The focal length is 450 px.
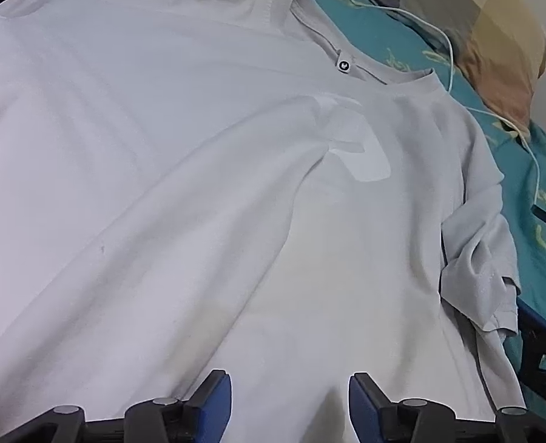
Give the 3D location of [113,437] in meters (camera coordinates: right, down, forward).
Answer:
(-0.035, 0.046, 0.086)

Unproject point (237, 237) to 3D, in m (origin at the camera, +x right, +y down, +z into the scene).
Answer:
(-0.015, 0.007, 0.189)

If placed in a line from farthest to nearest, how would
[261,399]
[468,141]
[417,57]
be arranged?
[417,57]
[468,141]
[261,399]

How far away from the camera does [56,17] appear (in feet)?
0.822

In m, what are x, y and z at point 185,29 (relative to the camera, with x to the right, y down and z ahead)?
(-0.064, -0.141, 0.307)

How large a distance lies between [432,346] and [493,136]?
556 mm

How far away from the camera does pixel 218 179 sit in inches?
7.88

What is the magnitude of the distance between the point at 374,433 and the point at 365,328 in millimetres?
109

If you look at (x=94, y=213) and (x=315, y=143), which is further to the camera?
(x=315, y=143)

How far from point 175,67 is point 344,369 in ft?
0.665

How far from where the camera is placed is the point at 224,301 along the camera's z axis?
0.170 m

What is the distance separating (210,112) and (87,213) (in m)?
0.108

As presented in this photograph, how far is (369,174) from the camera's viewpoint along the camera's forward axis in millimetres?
297

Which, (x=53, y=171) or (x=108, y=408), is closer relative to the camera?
(x=108, y=408)

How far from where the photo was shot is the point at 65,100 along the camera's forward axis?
199 mm

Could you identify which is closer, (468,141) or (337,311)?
(337,311)

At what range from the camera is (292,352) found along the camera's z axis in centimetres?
18.4

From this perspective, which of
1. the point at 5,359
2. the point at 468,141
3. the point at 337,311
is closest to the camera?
the point at 5,359

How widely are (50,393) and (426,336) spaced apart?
7.17 inches

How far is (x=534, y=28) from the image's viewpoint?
907 millimetres

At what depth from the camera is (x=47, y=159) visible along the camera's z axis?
0.172 metres

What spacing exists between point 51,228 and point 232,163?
0.292ft

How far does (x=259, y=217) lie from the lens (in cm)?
20.4
